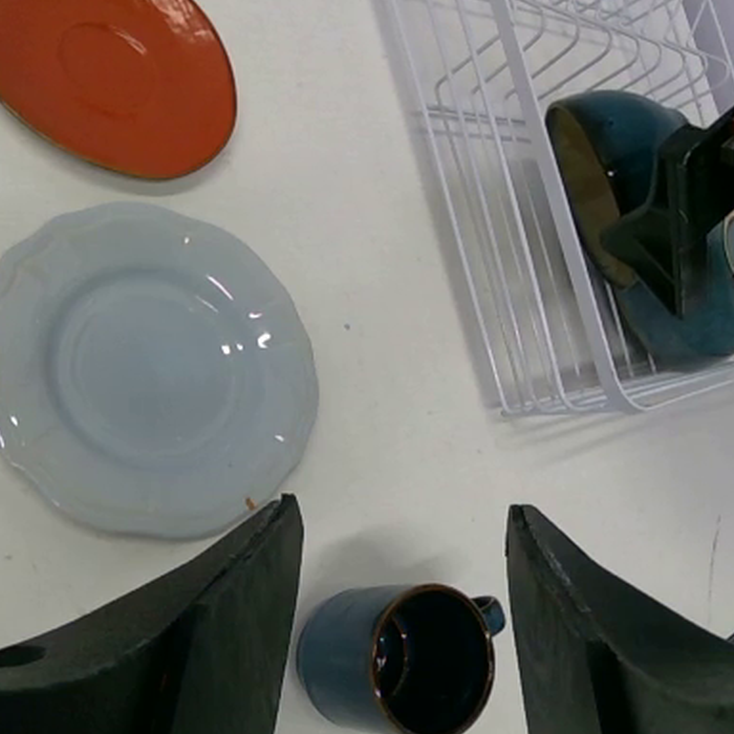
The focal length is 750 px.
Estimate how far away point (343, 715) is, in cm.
32.5
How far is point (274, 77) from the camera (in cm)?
41.5
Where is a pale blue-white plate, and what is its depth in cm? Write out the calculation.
Location: (142, 364)
Edges: (12, 463), (275, 279)
Size in the image = sqrt((275 - 12)^2 + (463 - 279)^2) = 321 px
Real size: about 14.5 cm
Depth = focal length * real size / size in the image = 750 * 14.5 / 321 = 33.9 cm
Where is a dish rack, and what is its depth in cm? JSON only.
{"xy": [555, 20], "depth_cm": 59.1}
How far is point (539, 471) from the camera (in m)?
0.48
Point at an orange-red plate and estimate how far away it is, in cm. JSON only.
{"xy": [100, 54], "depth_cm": 34.6}
